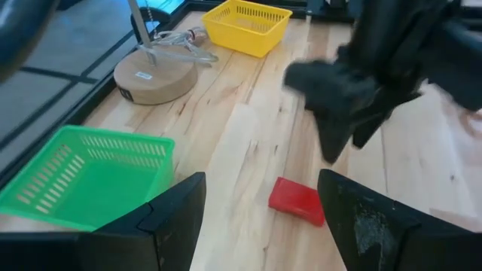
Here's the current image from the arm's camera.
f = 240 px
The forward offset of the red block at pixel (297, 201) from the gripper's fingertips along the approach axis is 13.2 cm.
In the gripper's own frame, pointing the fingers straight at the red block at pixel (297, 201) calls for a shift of 4.9 cm right and 10.2 cm down.
